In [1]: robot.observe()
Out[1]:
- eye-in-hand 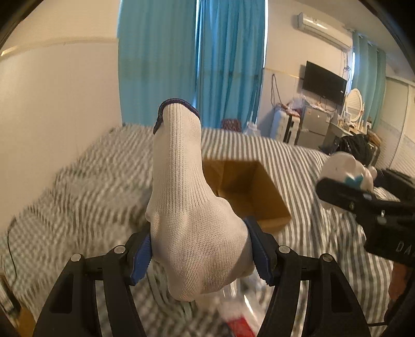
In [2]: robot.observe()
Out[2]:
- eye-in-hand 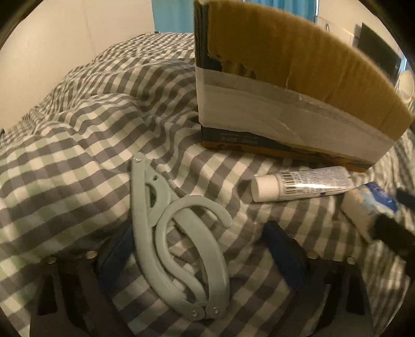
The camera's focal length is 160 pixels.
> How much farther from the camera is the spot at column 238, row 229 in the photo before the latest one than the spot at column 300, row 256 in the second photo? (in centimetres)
2.9 centimetres
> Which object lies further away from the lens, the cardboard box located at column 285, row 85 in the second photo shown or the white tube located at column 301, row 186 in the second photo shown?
The white tube
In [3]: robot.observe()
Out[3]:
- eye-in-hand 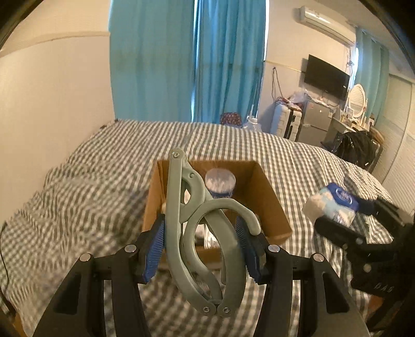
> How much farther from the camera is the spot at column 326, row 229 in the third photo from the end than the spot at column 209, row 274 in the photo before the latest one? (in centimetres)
23.0 centimetres
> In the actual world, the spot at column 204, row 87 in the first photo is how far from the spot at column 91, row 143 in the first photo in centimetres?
Roughly 193.9 centimetres
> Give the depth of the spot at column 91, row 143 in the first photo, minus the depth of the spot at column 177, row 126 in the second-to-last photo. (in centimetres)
41.9 centimetres
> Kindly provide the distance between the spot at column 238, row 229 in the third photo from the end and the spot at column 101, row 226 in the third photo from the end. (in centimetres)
Roughly 31.7 centimetres
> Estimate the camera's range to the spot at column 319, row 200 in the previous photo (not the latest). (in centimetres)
Roughly 10.1 centimetres
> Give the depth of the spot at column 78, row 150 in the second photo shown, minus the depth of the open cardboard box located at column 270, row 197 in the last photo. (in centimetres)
-19.1 centimetres
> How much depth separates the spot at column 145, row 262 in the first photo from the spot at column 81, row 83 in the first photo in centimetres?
Roughly 32.8 centimetres
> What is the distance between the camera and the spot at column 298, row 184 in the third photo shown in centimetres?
Roughly 41.7 centimetres
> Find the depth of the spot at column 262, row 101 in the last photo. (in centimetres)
Roughly 189.1 centimetres
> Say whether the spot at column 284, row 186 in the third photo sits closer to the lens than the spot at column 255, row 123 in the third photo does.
Yes
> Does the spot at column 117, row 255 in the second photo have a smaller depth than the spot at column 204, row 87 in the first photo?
Yes
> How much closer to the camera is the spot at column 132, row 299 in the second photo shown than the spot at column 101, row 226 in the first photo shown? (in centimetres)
21.8 centimetres
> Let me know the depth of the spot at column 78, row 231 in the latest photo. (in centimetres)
Roughly 25.2 centimetres
